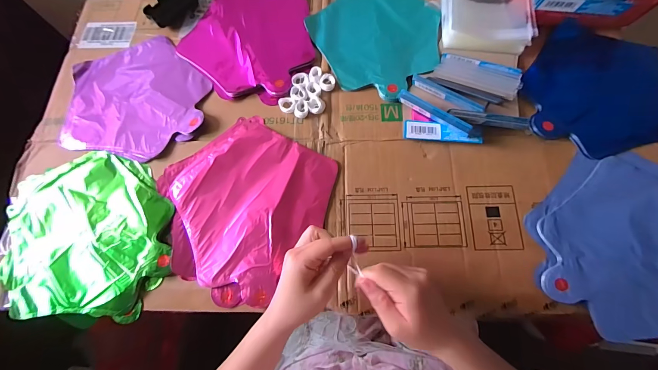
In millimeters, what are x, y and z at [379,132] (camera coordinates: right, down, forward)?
(78, -81, 478)

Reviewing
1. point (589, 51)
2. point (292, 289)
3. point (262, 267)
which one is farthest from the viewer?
point (589, 51)

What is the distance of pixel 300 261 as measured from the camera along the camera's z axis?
1.010ft

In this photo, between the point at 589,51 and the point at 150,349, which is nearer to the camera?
the point at 589,51

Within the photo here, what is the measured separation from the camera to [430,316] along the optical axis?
30.2cm

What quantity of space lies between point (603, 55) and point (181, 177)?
75.4 cm

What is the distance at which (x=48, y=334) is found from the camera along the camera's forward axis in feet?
3.208

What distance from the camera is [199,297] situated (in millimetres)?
416

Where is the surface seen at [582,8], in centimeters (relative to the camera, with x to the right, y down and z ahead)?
(35.7, -24.9, 43.4)

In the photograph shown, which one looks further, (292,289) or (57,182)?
(57,182)

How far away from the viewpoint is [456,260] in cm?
42.2

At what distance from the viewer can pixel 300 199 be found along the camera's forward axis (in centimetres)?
44.9

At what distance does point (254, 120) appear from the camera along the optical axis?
49.7 cm

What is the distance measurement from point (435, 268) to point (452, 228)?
6.2 centimetres

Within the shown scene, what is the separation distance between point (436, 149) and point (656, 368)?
7.113ft

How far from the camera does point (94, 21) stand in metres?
0.606

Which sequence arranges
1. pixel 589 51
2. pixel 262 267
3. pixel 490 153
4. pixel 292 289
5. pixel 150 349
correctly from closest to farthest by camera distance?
1. pixel 292 289
2. pixel 262 267
3. pixel 490 153
4. pixel 589 51
5. pixel 150 349

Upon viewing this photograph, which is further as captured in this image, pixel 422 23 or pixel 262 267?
pixel 422 23

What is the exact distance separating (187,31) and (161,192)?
317mm

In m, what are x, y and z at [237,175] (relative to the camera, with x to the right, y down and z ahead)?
(-0.138, -0.014, 0.466)

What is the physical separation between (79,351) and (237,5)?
128.3 centimetres

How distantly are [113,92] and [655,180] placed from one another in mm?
858

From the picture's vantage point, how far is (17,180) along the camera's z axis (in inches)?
19.40
